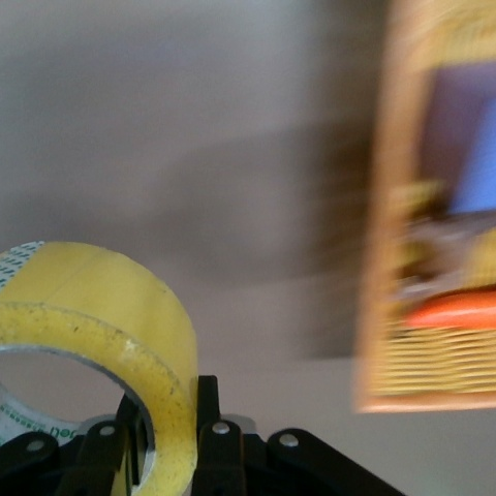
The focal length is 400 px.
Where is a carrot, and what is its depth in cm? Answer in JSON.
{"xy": [472, 308], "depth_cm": 30.0}
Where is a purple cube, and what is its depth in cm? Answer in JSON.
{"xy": [477, 145], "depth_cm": 18.8}
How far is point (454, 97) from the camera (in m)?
0.195
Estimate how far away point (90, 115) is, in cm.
24.6
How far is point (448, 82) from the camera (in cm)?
20.1
